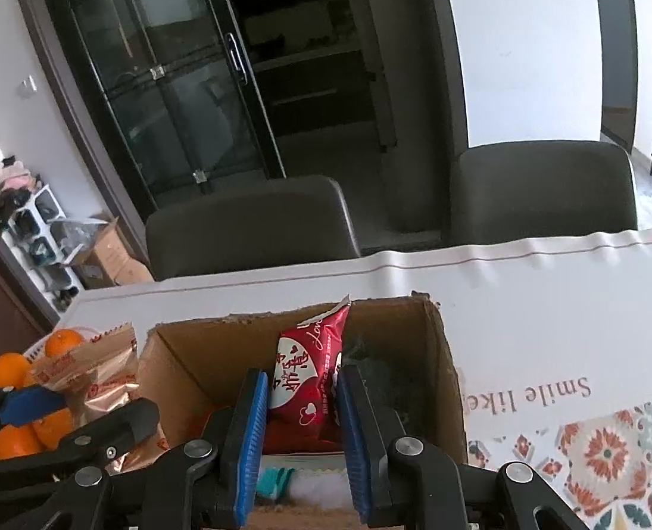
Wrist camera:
The image puts point column 398, row 113 at a depth of 141 centimetres.
The image puts point column 176, row 33 at a depth of 111 centimetres.
The image puts point column 309, row 150 at a depth of 287 centimetres.
